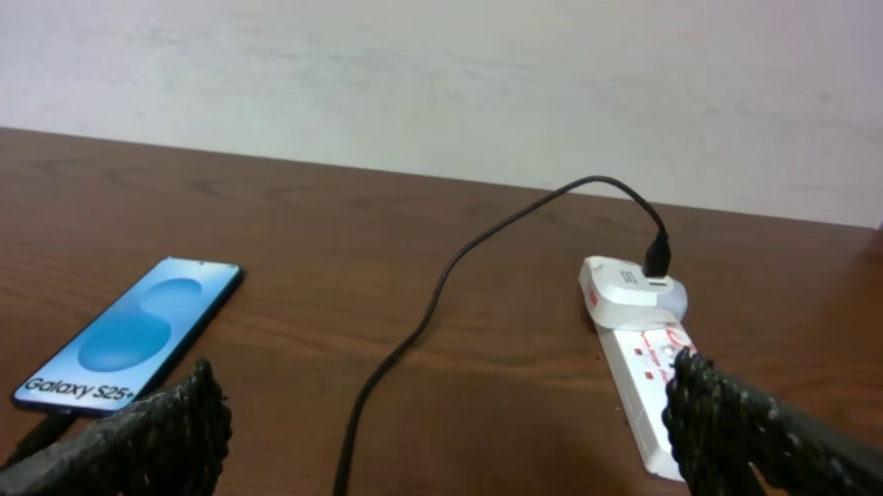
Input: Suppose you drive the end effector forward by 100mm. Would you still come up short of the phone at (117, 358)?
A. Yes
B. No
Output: A
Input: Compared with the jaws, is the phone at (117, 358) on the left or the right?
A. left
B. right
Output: A
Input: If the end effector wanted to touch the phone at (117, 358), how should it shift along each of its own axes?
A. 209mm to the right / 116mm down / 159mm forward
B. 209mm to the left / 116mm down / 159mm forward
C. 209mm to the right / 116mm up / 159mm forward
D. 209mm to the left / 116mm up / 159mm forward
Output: B
